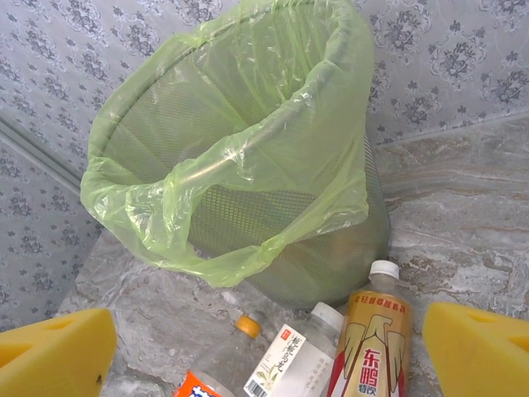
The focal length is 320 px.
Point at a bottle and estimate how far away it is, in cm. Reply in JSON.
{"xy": [372, 361], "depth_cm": 28.4}
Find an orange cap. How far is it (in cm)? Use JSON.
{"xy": [250, 327], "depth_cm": 38.9}
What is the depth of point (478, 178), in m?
0.412
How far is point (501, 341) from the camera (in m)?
0.066
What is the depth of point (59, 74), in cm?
56.6
